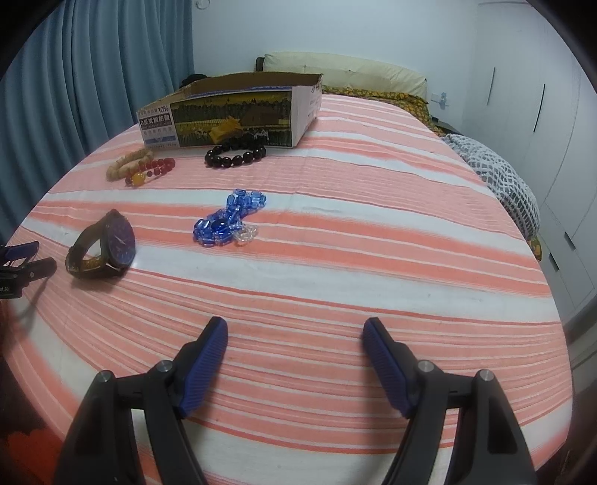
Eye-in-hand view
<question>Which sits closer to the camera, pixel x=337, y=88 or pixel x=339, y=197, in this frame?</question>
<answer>Should be pixel x=339, y=197.</answer>
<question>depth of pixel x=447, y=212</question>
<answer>Depth: 19.3 cm.</answer>
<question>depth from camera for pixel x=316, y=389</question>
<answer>Roughly 9.8 cm from the viewpoint.</answer>
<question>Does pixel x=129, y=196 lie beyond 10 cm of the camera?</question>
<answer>Yes</answer>
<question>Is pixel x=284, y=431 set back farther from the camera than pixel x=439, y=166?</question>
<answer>No</answer>
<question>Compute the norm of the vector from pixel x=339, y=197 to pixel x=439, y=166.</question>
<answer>approx 20.0 cm</answer>
